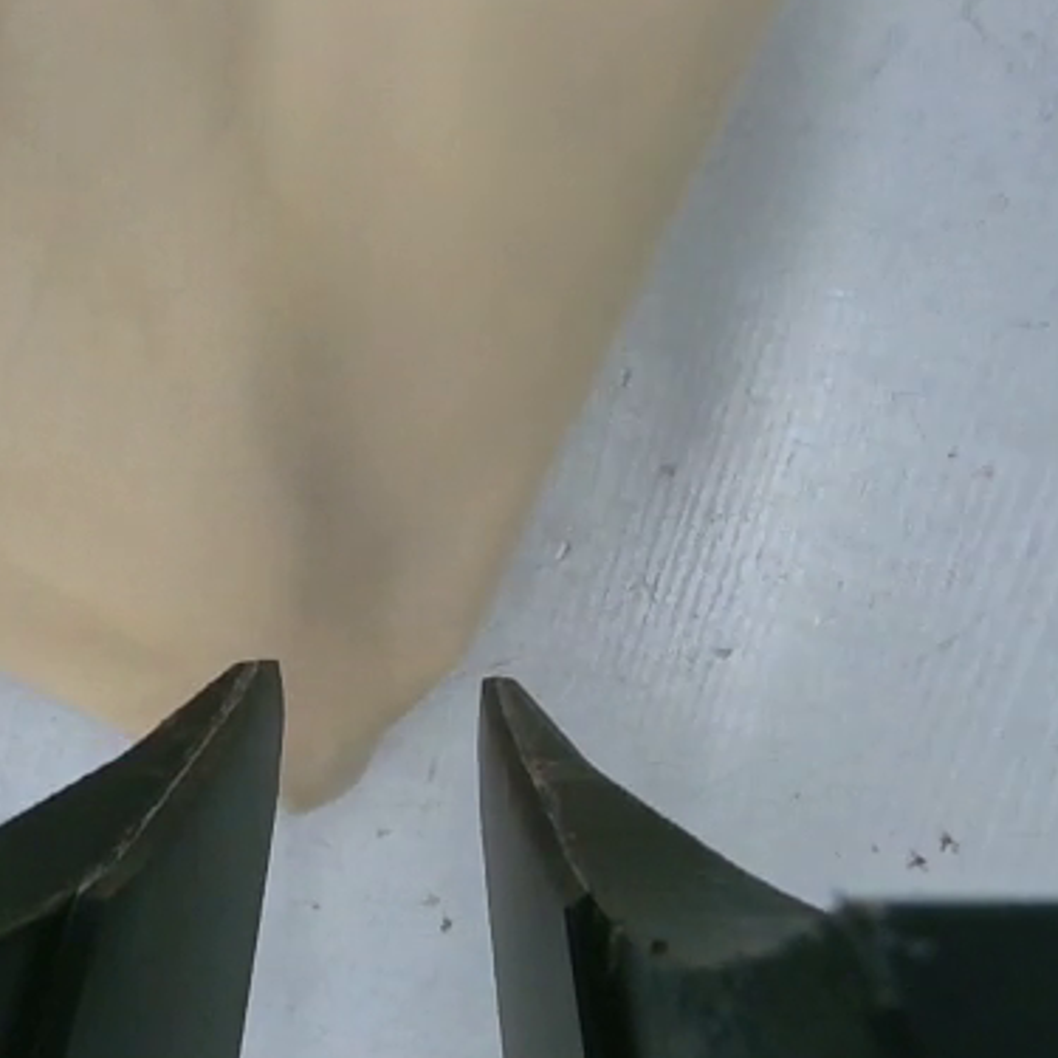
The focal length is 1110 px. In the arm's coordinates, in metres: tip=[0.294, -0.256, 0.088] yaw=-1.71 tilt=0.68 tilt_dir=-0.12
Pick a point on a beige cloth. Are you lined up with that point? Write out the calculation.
Beige cloth: at (108, 277)
Where the gripper would land if it went straight down: (400, 579)
Gap right in the image ≈ -0.056 m
Gap up in the image ≈ 0.058 m
Image right, in the arm's axes = (cos(yaw), sin(yaw)) = (cos(-1.71), sin(-1.71)) = (-0.139, -0.990)
Image up, in the arm's axes = (-sin(yaw), cos(yaw)) = (0.990, -0.139)
Move = gap right × image right + gap up × image up = -0.056 × (-0.139, -0.990) + 0.058 × (0.990, -0.139) = (0.065, 0.047) m
Goal = tip + move = (0.294, -0.256) + (0.065, 0.047) = (0.359, -0.209) m
Distance to move = √(0.065² + 0.047²) = 0.080 m
Lined up (within 0.02 m)? 0.080 ≥ 0.02, so no
